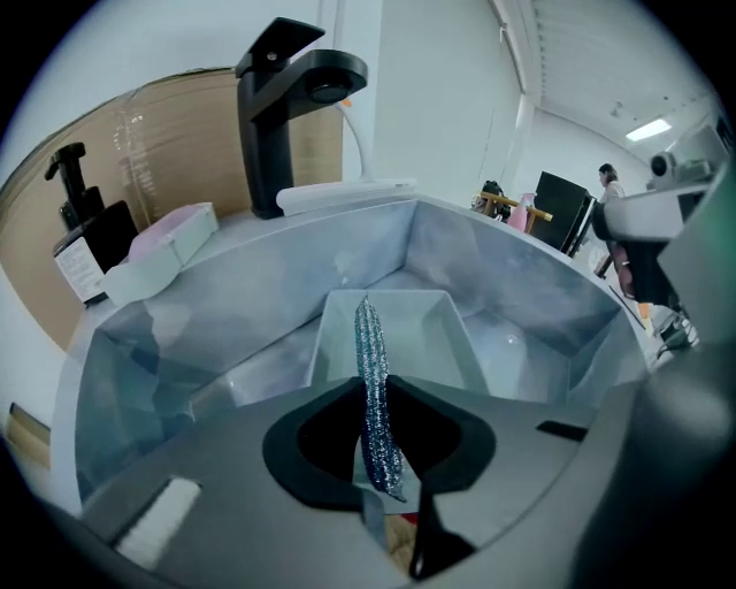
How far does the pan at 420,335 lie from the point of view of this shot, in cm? 21.9 cm
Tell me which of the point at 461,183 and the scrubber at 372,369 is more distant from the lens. the point at 461,183
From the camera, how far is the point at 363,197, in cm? 21.5 cm
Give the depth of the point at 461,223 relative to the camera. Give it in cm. 22.7 cm
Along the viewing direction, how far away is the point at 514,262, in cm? 19.4 cm
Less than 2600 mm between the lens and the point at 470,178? yes
